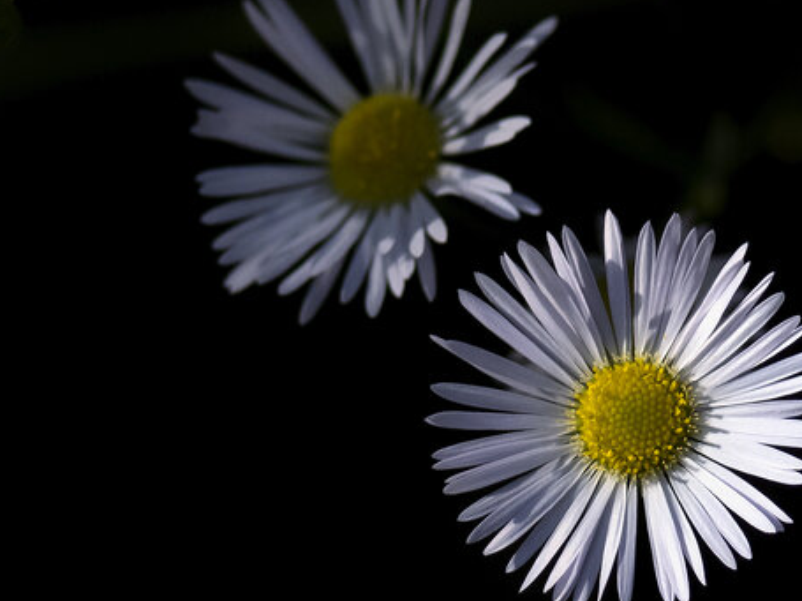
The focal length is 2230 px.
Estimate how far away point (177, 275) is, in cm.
14.4
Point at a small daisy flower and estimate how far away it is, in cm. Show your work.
Position in the image: (626, 411)
Opposite edges: (485, 549), (771, 277)
Size in pixels = √((771 − 485)² + (549 − 277)²) = 395 px
Actual size ≈ 2.0 cm
Depth = focal length × actual size ÷ size in pixels = 2230 × 2.0 ÷ 395 = 11.3 cm
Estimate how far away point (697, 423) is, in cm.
11.2
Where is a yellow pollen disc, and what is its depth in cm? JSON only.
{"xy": [635, 418], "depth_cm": 11.1}
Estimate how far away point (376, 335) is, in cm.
13.6
